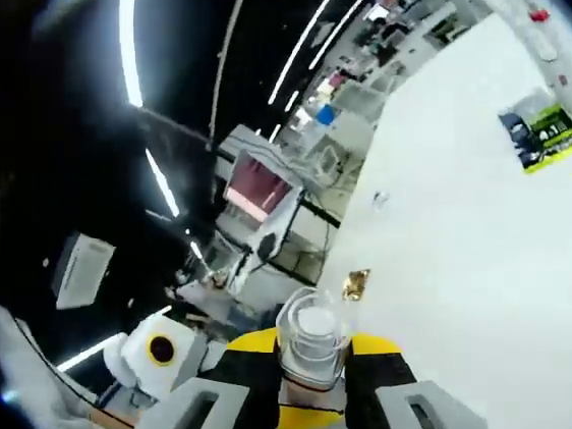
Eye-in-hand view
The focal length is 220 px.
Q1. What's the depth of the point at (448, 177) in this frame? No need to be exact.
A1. The camera is 27 cm from the point at (448, 177).

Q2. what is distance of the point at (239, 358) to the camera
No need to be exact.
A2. 7 cm from the camera.

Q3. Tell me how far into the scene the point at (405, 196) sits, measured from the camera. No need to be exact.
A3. Somewhere near 37 cm.

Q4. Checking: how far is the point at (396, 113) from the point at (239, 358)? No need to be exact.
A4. 85 cm

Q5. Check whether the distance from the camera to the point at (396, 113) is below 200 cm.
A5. yes

